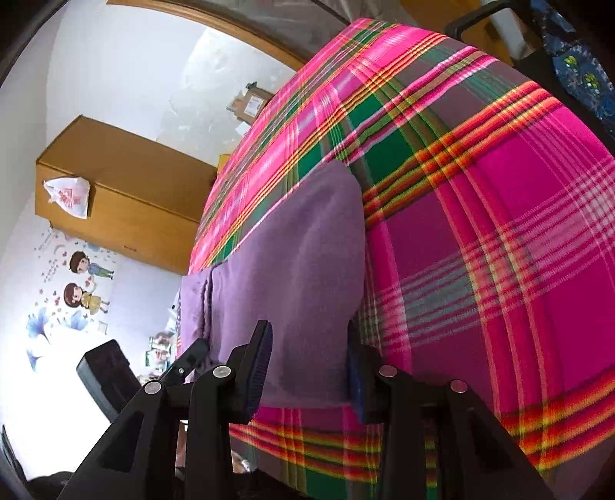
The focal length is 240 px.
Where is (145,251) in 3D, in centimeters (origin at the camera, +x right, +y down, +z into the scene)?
(-113.2, -9.2, 139.0)

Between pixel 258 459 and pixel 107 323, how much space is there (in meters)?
1.946

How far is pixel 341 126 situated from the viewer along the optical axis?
0.204 m

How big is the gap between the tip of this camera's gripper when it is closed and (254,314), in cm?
4.6

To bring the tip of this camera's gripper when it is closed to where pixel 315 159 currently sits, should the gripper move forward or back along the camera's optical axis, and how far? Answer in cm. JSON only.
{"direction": "forward", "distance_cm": 9.2}

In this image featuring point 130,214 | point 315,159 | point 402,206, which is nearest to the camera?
point 402,206

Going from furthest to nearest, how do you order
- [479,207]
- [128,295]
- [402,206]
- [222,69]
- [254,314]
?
[128,295], [222,69], [254,314], [402,206], [479,207]

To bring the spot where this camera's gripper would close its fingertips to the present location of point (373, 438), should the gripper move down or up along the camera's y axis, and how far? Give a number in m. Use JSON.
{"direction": "down", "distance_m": 0.048}

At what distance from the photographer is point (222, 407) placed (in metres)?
0.063

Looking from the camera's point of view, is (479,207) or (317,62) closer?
(479,207)

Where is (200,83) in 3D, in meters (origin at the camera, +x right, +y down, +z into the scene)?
(-0.652, -1.104, 1.023)

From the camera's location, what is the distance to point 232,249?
0.341 m

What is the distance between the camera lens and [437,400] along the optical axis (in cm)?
6.5

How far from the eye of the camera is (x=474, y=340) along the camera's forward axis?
0.239ft

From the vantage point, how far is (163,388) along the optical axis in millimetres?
64

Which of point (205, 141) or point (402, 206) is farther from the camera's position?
point (205, 141)

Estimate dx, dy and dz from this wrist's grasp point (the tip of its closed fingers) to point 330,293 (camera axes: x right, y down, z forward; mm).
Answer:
(12, -20, 0)

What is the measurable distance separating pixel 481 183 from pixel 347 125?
150 mm

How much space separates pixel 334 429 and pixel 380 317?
0.069 m

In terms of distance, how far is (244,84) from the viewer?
1077 mm

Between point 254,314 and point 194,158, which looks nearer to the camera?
point 254,314

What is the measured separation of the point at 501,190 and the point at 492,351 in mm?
70

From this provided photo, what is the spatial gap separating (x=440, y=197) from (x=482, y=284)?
50mm

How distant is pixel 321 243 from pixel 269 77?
4.703 ft

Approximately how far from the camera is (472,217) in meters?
0.087

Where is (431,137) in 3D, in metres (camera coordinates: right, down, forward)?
(0.077, -0.077, 0.115)

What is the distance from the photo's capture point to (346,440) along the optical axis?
0.100 m
